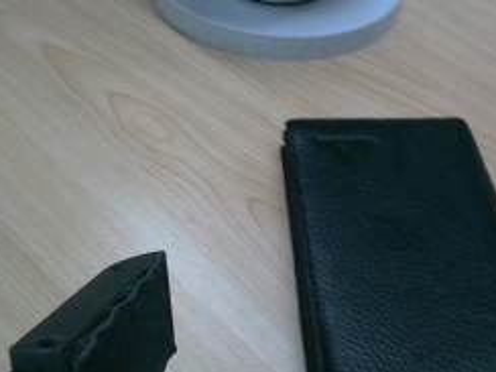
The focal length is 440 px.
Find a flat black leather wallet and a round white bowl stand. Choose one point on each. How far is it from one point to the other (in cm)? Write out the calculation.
Flat black leather wallet: at (425, 305), depth ≈ 16.3 cm
Round white bowl stand: at (279, 21), depth ≈ 25.3 cm
Difference across the image ≈ 16.3 cm
Depth difference = 25.3 - 16.3 = 9.0 cm
Distance = sqrt(difference across the image^2 + depth difference^2) = sqrt(16.3^2 + 9.0^2) = 18.6 cm
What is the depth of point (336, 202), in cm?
18.5
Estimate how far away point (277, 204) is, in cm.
19.8
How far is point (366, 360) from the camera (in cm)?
15.0
